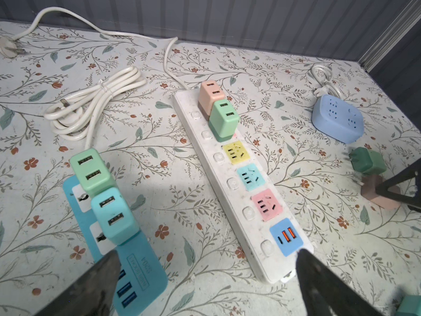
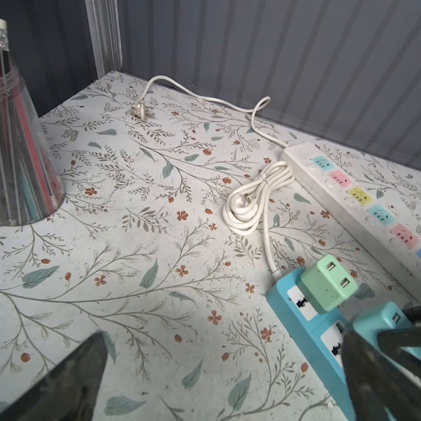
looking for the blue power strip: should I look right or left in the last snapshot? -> right
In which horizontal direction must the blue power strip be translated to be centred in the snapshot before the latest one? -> right
